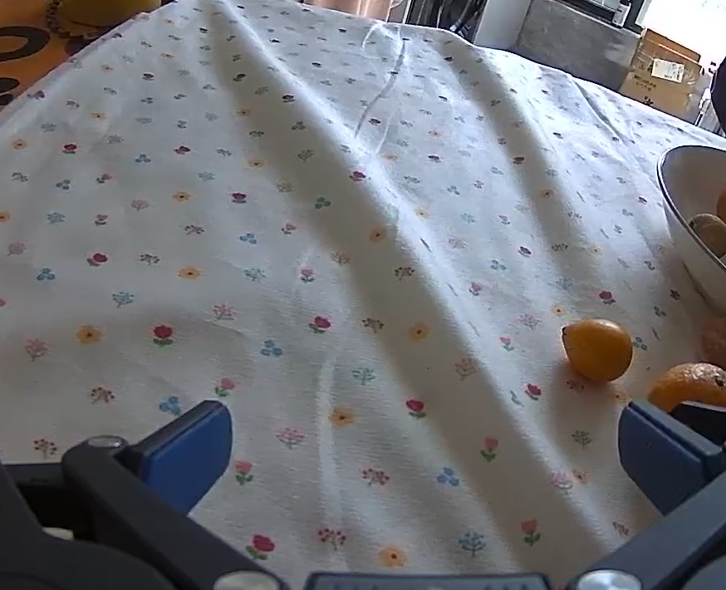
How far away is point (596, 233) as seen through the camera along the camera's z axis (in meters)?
0.305

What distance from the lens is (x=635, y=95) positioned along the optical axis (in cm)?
224.2

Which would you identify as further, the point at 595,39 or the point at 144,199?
the point at 595,39

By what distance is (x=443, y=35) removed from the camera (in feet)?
1.627

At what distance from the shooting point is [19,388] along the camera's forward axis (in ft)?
0.568

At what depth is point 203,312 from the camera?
213 millimetres

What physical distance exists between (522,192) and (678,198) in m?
0.095

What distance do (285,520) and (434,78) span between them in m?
0.346

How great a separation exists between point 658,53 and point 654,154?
2136 millimetres

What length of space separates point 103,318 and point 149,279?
0.082 ft

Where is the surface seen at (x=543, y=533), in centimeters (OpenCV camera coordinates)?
(5.4, 7.4, 17.5)

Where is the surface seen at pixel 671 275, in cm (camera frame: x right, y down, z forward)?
(16.3, -0.9, 29.9)

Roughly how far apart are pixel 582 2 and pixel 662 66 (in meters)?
0.600

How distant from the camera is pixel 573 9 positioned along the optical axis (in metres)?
2.470

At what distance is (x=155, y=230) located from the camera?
23.9cm

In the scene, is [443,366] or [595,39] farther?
[595,39]

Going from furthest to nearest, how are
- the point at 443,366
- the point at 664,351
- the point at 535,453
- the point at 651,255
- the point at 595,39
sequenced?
the point at 595,39 → the point at 651,255 → the point at 664,351 → the point at 443,366 → the point at 535,453

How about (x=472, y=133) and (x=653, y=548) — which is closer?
(x=653, y=548)

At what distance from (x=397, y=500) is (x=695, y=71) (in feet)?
8.231

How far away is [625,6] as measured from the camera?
7.862 feet

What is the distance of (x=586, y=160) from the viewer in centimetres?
37.7

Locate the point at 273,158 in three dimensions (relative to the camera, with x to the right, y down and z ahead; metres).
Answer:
(-0.044, -0.066, 0.296)

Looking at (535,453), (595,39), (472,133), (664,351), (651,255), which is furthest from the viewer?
(595,39)
